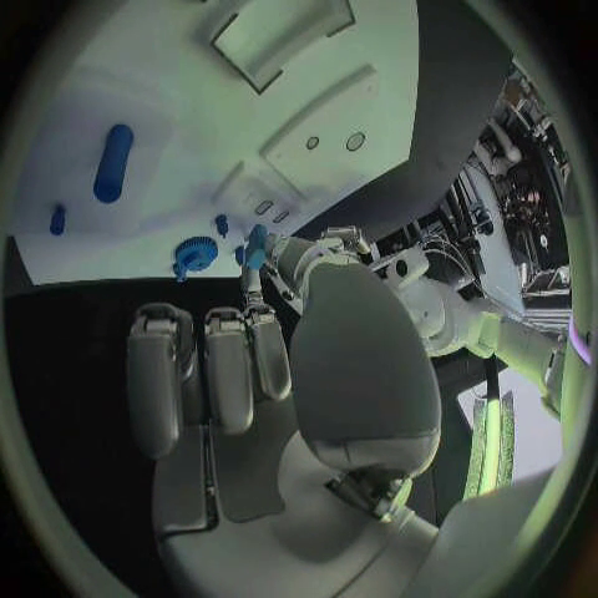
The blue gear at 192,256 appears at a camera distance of 21.0 centimeters.
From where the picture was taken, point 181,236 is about 17.8 centimeters away.
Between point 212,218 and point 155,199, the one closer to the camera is point 155,199.
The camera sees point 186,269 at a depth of 23.4 centimeters.
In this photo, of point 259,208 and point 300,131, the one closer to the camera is point 300,131.
